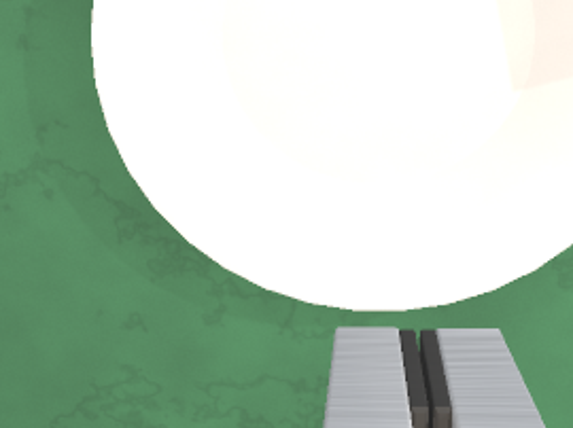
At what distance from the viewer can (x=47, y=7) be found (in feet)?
0.948

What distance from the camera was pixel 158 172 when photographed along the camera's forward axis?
0.291 meters

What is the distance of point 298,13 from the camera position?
28.1cm

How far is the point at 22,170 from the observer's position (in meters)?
0.314

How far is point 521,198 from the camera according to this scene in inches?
11.53

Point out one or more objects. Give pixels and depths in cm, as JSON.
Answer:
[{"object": "plate", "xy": [385, 28], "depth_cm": 28.1}]

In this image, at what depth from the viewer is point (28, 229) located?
32.3 cm

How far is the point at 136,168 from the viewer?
288 millimetres
